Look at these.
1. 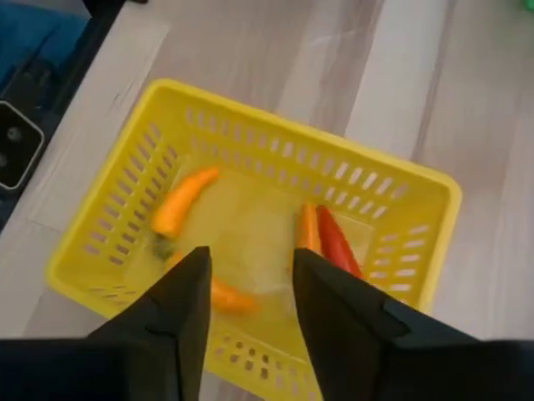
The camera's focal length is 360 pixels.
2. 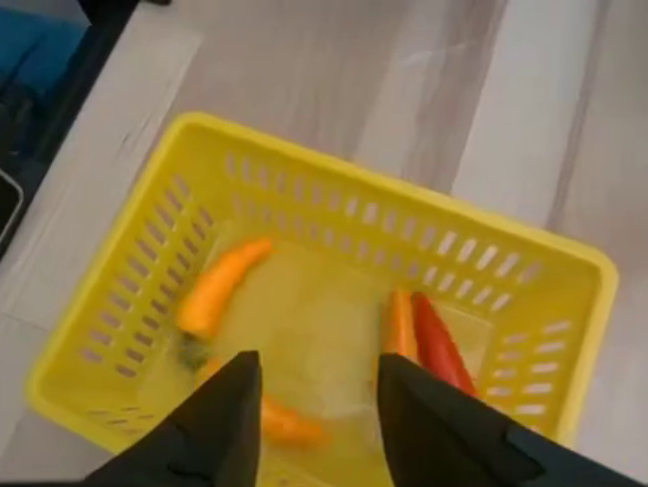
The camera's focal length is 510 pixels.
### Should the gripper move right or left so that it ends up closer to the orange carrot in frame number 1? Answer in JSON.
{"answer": "left"}

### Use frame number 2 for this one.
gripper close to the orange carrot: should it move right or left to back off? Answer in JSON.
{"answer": "right"}

